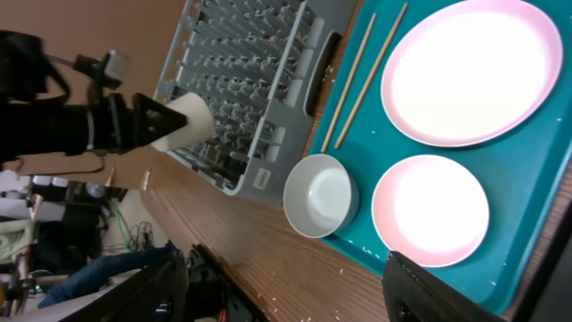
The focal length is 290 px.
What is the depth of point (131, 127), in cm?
36.0
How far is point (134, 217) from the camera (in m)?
2.533
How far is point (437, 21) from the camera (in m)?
0.376
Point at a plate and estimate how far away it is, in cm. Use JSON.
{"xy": [430, 204], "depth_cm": 34.0}
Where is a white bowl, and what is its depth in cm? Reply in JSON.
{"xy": [320, 190], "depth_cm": 46.2}
